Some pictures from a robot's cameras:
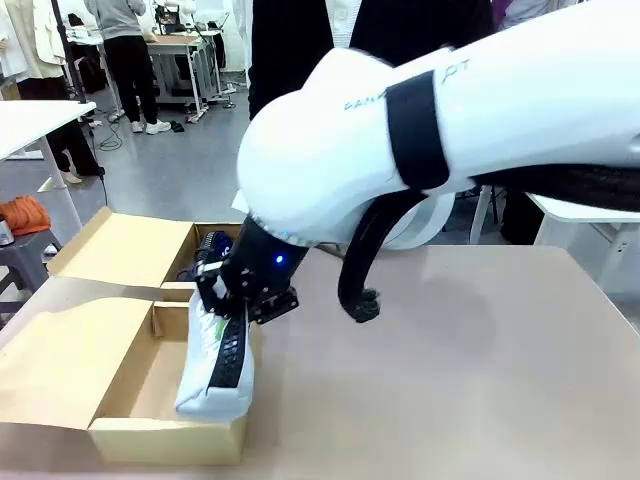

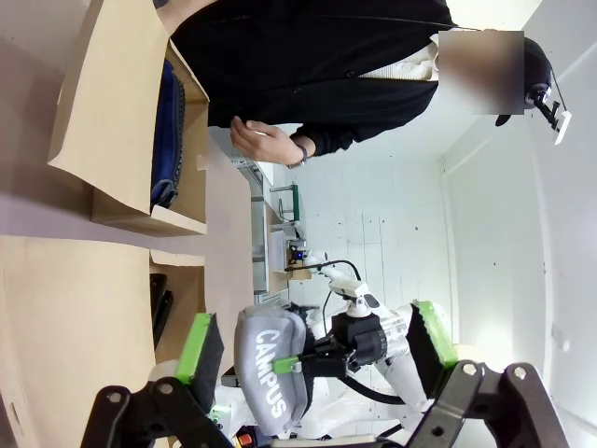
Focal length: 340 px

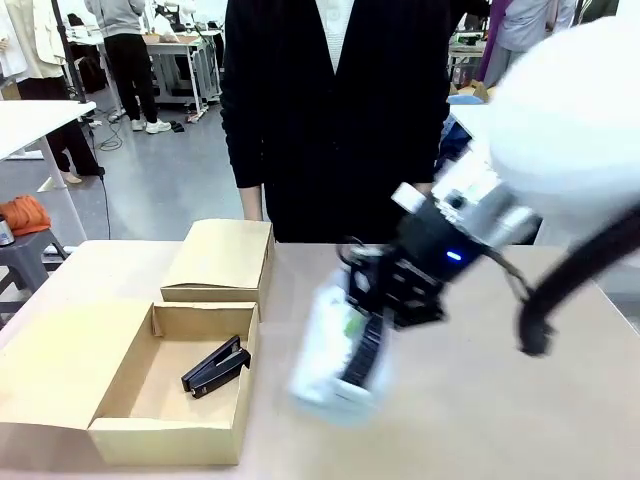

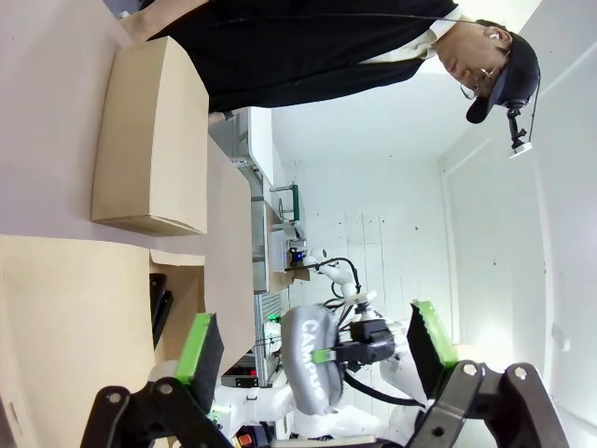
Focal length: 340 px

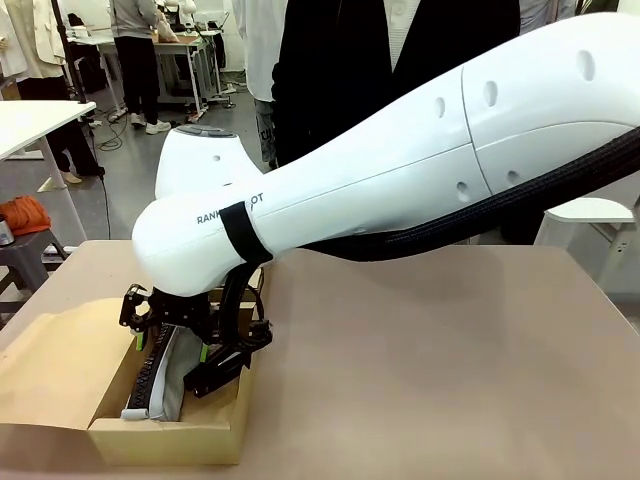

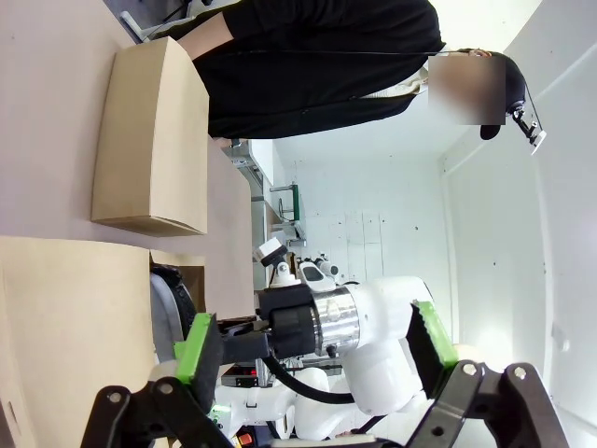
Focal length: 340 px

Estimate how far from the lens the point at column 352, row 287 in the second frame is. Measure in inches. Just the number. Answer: 21.1
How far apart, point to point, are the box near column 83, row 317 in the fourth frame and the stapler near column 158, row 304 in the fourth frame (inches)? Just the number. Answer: 9.6
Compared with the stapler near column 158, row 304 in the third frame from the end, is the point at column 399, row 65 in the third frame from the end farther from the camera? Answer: Yes.
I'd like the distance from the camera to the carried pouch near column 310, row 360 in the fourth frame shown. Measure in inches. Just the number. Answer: 22.0
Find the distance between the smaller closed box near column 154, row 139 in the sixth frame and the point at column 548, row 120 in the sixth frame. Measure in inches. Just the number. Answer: 88.8
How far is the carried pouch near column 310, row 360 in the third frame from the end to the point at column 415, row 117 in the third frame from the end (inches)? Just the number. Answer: 113.3
